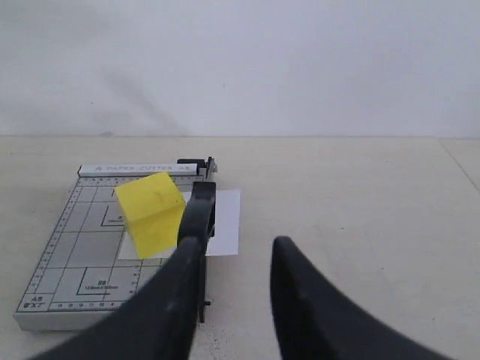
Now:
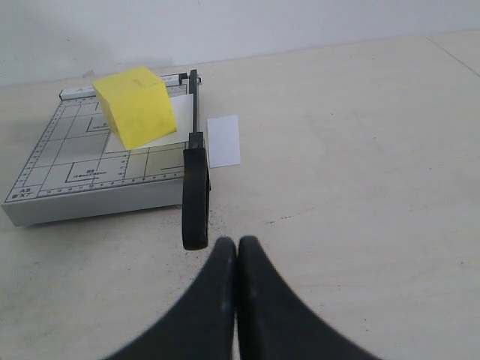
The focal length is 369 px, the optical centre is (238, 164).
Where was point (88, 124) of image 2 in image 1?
[104, 216]
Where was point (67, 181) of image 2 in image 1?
[78, 292]
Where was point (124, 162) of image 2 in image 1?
[135, 275]
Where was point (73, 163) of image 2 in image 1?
[86, 268]
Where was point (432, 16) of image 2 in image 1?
[448, 122]
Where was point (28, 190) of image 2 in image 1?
[40, 299]
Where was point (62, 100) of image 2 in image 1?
[80, 177]
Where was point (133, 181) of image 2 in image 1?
hidden
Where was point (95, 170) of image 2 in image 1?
[107, 282]
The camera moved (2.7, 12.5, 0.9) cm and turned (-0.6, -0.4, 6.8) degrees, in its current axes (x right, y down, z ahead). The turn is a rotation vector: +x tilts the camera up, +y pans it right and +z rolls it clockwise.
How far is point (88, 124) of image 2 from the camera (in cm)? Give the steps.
In image 1: (104, 216)
Lens distortion: small
Without the rotation = (104, 216) rotated by (0.6, 0.4, -6.8) degrees = (114, 227)
Parallax in y = 227 - 124 = 103 px
Pixels from centre = 227 - 164 = 63 px
Depth = (focal length * move down - pixels from centre * move ahead) / parallax = (369 * 12.5 - 63 * 0.9) / 103 = (4612.5 - 56.7) / 103 = 4555.8 / 103 = 44.2 cm
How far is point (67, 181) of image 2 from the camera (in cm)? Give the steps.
In image 1: (78, 292)
Lens distortion: small
Without the rotation = (78, 292) rotated by (0.6, 0.4, -6.8) degrees = (98, 305)
Parallax in y = 305 - 181 = 124 px
Pixels from centre = 305 - 164 = 141 px
Depth = (focal length * move down - pixels from centre * move ahead) / parallax = (369 * 12.5 - 141 * 0.9) / 124 = (4612.5 - 126.9) / 124 = 4485.6 / 124 = 36.2 cm
